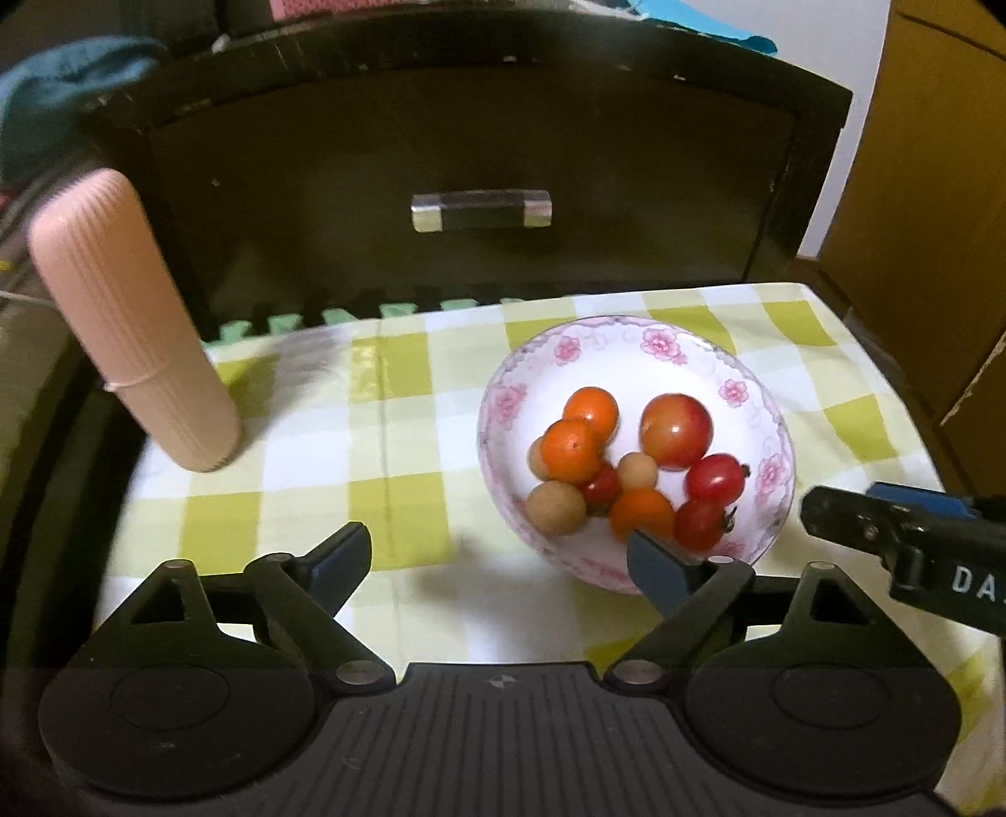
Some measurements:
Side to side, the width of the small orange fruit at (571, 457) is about one inch.
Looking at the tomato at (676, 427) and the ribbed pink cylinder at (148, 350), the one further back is the tomato.
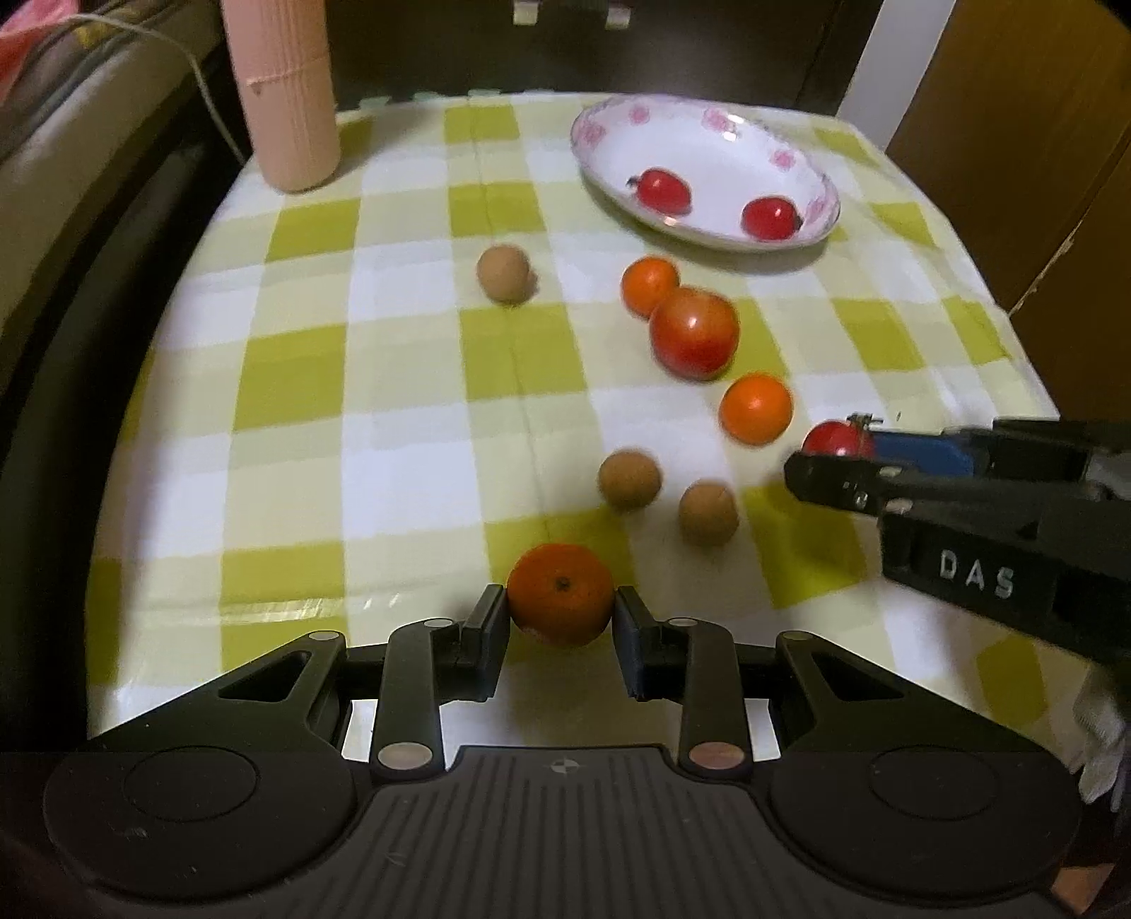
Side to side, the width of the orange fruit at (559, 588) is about one inch.
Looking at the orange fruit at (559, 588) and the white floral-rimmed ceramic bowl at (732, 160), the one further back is the white floral-rimmed ceramic bowl.
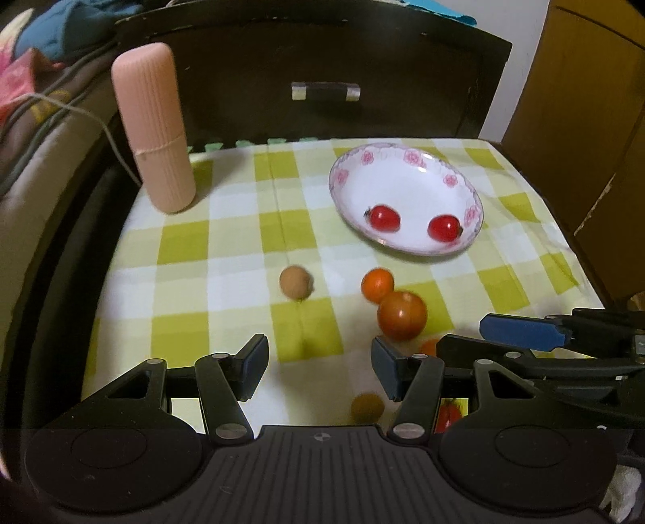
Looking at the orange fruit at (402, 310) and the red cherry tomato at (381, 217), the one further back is the red cherry tomato.
